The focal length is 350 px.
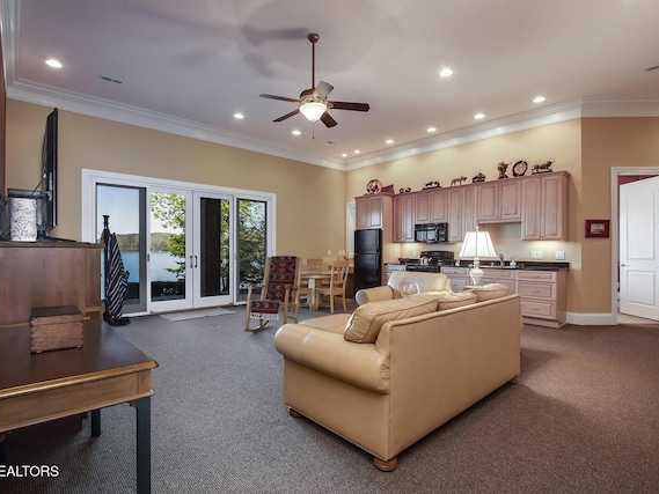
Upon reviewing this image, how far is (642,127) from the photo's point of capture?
5.45 m

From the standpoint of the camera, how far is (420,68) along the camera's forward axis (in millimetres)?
4460

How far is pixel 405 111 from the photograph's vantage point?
588cm

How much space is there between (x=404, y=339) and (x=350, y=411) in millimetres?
541

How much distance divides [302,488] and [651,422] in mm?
2401

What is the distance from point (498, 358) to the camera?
276 cm

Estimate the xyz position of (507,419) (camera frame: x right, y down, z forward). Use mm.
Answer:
(1226, 1188, 2435)

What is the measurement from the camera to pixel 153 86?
4857 millimetres

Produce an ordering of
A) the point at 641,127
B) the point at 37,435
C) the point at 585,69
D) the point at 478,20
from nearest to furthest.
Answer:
1. the point at 37,435
2. the point at 478,20
3. the point at 585,69
4. the point at 641,127

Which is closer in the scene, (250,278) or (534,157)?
(534,157)

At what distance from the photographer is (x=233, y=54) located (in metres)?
4.11

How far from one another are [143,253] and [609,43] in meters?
6.93

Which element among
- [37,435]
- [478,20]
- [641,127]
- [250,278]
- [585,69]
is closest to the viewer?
[37,435]

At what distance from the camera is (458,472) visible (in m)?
1.85

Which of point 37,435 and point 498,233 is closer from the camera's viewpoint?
point 37,435

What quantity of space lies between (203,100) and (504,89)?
4457 millimetres

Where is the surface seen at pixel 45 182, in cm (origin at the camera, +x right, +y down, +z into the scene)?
(-365, -83, 445)

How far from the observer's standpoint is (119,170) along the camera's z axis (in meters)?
5.54

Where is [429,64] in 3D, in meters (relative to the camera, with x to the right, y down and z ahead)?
(1.23, -2.26, 4.36)

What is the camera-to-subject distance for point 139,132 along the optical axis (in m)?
5.75

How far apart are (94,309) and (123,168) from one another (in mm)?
4012

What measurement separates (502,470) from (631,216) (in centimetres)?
635

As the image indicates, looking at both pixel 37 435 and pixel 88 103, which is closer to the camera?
pixel 37 435
